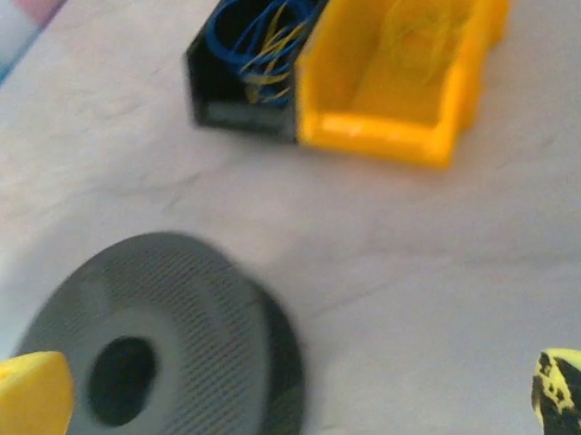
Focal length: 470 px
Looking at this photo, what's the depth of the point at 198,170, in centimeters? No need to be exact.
about 45cm
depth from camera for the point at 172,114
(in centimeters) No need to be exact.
about 50cm
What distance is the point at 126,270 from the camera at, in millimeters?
about 327mm
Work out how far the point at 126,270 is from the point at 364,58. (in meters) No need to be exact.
about 0.27m
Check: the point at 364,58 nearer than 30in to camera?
yep
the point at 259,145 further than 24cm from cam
yep
